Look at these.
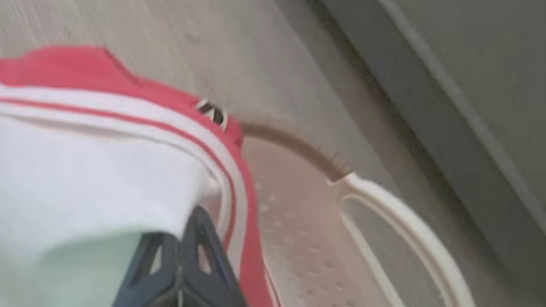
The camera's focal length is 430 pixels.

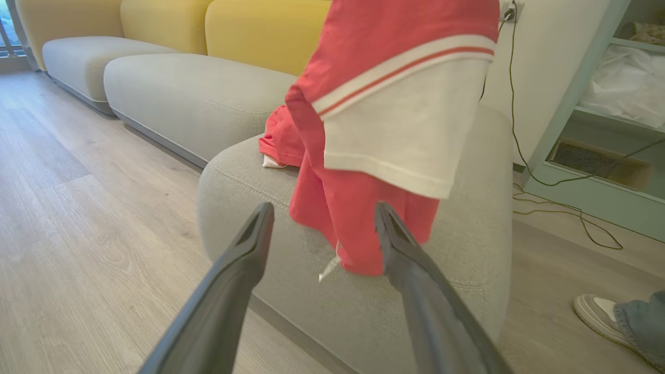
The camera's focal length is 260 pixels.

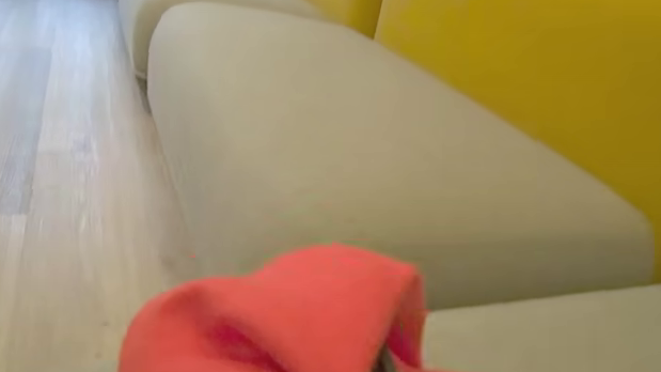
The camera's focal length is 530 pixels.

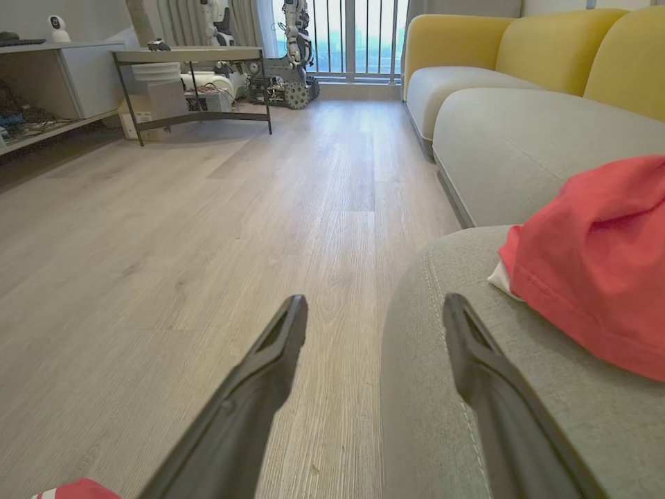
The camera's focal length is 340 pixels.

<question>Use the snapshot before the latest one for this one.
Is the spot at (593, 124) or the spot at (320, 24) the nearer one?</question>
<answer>the spot at (593, 124)</answer>
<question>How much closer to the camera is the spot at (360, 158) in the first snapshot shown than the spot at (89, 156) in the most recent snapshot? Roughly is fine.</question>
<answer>144 cm</answer>
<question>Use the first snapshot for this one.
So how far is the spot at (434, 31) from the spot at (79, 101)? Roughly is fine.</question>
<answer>about 29 cm</answer>
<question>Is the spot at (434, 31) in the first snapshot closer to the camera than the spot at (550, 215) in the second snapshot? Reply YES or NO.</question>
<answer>YES</answer>
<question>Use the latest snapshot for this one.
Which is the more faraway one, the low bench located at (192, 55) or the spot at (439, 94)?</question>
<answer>the low bench located at (192, 55)</answer>
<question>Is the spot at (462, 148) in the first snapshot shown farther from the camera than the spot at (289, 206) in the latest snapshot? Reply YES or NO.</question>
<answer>NO</answer>
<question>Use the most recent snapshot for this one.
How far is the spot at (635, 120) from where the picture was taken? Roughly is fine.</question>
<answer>about 76 cm</answer>
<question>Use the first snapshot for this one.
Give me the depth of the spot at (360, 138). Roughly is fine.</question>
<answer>about 47 cm</answer>
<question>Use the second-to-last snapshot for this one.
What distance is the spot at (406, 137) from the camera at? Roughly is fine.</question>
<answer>about 72 cm</answer>
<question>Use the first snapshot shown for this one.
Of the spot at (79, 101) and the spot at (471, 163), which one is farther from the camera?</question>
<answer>the spot at (471, 163)</answer>
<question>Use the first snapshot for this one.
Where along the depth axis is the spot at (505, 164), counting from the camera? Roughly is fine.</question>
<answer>about 33 cm</answer>
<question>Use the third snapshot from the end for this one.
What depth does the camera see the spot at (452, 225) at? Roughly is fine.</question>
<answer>about 36 cm</answer>
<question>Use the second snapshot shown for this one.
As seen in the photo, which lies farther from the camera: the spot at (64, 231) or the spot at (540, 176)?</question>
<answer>the spot at (540, 176)</answer>
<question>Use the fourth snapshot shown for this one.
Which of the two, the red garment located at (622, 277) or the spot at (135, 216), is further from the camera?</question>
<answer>the spot at (135, 216)</answer>
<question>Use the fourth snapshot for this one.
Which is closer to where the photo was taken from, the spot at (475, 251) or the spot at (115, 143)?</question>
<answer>the spot at (475, 251)</answer>
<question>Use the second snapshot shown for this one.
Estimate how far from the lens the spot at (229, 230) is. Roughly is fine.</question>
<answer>about 45 cm</answer>
